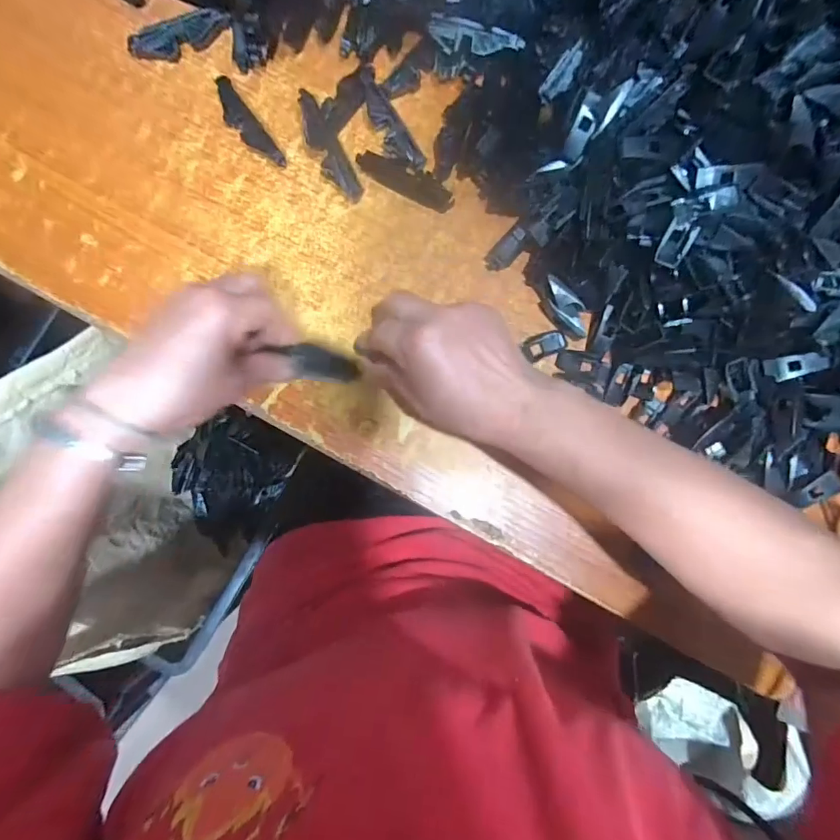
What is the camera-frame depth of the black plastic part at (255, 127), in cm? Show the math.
Edge pixels: (217, 77), (283, 168)
Actual size parallel to the image plane ≈ 8.9 cm
Size in pixels = √((283 − 217)² + (168 − 77)²) = 112 px
Focal length ≈ 470 px
Distance = focal length × actual size ÷ size in pixels = 470 × 8.9 ÷ 112 = 37.3 cm
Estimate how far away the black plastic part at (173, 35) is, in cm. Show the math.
Edge pixels: (129, 53), (231, 17)
Actual size parallel to the image plane ≈ 8.5 cm
Size in pixels = √((231 − 129)² + (53 − 17)²) = 108 px
Distance = focal length × actual size ÷ size in pixels = 470 × 8.5 ÷ 108 = 37.0 cm
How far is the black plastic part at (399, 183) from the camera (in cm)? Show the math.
Edge pixels: (356, 156), (453, 202)
Actual size parallel to the image plane ≈ 8.6 cm
Size in pixels = √((453 − 356)² + (202 − 156)²) = 107 px
Distance = focal length × actual size ÷ size in pixels = 470 × 8.6 ÷ 107 = 37.8 cm
